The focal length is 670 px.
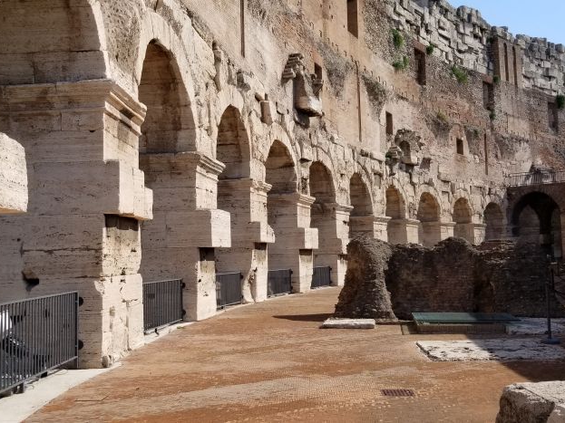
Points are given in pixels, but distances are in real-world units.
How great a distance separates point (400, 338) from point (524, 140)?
25.5 m

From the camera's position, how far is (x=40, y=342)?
580 centimetres

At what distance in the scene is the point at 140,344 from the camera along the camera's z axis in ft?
24.4

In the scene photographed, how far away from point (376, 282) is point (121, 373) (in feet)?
15.3

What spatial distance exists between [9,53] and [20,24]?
30 cm

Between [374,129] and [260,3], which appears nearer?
[260,3]

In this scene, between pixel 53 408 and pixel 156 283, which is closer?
pixel 53 408

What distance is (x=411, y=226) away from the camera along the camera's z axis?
911 inches

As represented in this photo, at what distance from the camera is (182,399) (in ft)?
16.6

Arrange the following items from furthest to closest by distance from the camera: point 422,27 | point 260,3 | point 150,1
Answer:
point 422,27
point 260,3
point 150,1

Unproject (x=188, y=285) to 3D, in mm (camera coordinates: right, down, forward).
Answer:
(-1347, 1063, 9632)

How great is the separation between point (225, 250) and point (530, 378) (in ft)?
25.9

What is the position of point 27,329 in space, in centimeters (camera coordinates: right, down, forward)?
(-210, 97, 557)

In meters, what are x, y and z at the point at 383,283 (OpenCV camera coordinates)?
(1.48, 1.05, 9.83)

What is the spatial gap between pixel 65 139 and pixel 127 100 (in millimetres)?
736

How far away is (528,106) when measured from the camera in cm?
3159

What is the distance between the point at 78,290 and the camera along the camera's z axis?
638cm

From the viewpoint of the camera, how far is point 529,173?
30.3 m

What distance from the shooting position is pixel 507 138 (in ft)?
99.0

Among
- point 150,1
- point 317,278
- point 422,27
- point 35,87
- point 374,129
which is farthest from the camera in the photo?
point 422,27

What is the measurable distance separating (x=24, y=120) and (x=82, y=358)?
2.35 m

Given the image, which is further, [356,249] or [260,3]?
[260,3]

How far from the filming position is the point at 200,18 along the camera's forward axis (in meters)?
10.6
